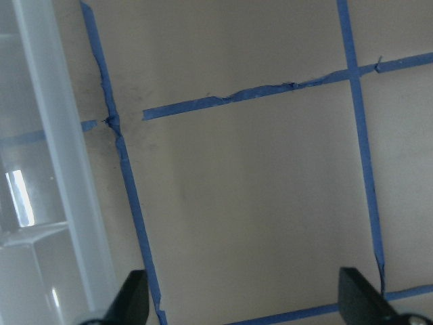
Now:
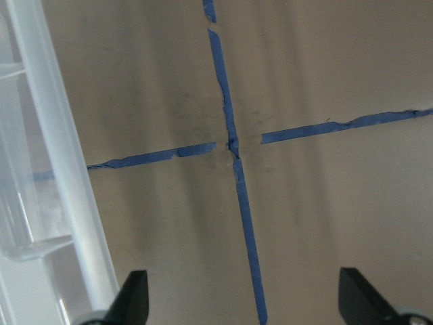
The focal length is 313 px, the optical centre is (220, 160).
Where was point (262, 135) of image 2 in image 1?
[143, 111]
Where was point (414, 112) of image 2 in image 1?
[291, 85]
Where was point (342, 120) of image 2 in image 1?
[221, 95]
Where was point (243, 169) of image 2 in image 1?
[126, 147]
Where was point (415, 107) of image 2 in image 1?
[291, 80]
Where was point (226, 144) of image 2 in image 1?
[107, 122]
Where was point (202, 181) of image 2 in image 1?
[85, 161]
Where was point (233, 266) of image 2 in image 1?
[123, 246]
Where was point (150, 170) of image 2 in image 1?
[29, 151]
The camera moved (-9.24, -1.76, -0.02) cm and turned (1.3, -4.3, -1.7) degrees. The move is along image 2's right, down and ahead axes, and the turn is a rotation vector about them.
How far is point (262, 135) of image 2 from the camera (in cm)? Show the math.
Same point in image 1: (143, 111)
Lens distortion: small
Without the rotation = (143, 111) rotated by (-1.3, 4.3, 1.7) degrees = (169, 117)
Disparity in x = 169 - 262 = -93 px
Pixels from centre = 169 - 220 = -51 px
Depth = (focal length * move right - pixels from centre * move ahead) / disparity = (313 * (-9.24) - (-51) * (-0.02)) / (-93) = (-2892.12 - 1.02) / (-93) = -2893.14 / (-93) = 31.1 cm
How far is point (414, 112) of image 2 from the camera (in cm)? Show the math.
Same point in image 1: (291, 85)
Lens distortion: small
Without the rotation = (291, 85) rotated by (-1.3, 4.3, 1.7) degrees = (318, 94)
Disparity in x = 318 - 414 = -96 px
Pixels from centre = 318 - 220 = 98 px
Depth = (focal length * move right - pixels from centre * move ahead) / disparity = (313 * (-9.24) - 98 * (-0.02)) / (-96) = (-2892.12 - (-1.96)) / (-96) = -2890.16 / (-96) = 30.1 cm
